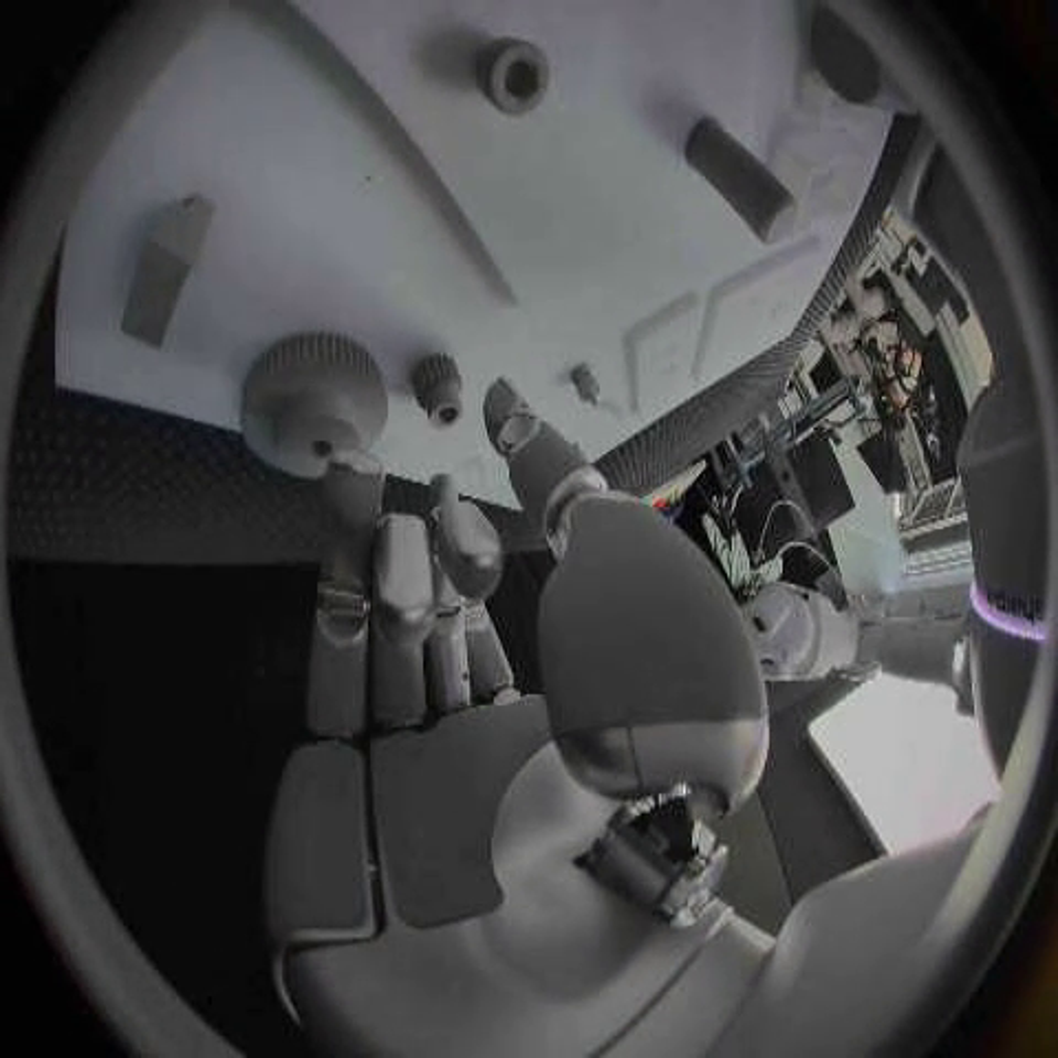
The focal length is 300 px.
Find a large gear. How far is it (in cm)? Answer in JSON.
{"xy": [316, 395], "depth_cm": 8.5}
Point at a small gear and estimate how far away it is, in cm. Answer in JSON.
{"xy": [437, 386], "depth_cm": 11.5}
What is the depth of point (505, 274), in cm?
9.2
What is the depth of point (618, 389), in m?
0.211
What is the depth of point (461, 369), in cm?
13.3
